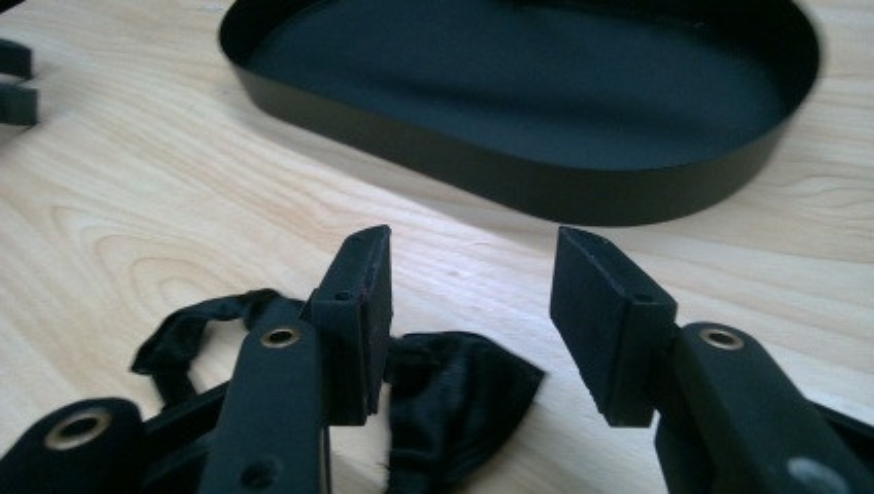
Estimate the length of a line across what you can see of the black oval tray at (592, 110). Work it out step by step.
Physical size ~ 23.8 cm
Edges: (266, 112), (792, 112)
Apparent size = 792 - 266 = 526 px
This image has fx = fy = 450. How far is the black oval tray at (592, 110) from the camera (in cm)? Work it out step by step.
Distance from the camera = focal length * physical size / apparent size = 450 * 23.8 / 526 = 20.4 cm
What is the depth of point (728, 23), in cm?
20.7
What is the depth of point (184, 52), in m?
0.31
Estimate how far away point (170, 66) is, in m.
0.30
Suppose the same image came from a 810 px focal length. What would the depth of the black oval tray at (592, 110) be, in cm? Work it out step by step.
Distance from the camera = focal length * physical size / apparent size = 810 * 23.8 / 526 = 36.7 cm
